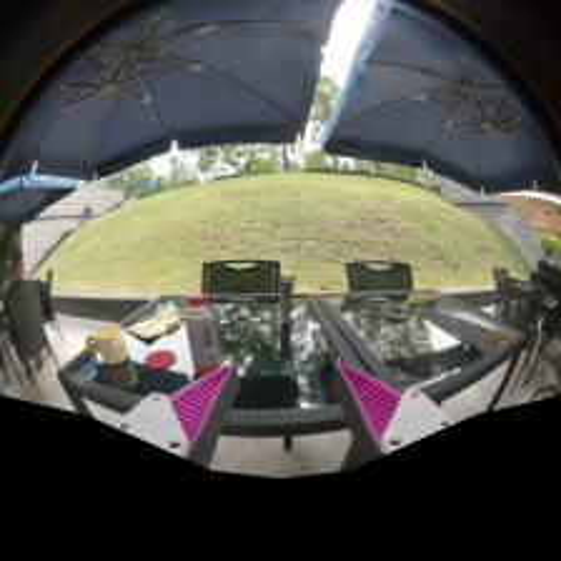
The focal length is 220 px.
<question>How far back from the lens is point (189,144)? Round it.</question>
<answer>Roughly 165 centimetres from the viewpoint.</answer>
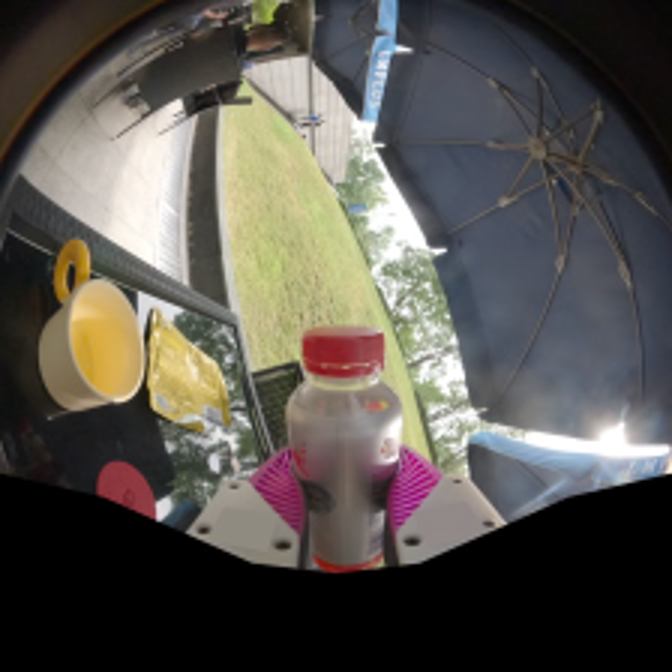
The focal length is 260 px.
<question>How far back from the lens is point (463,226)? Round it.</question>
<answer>Roughly 162 centimetres from the viewpoint.</answer>
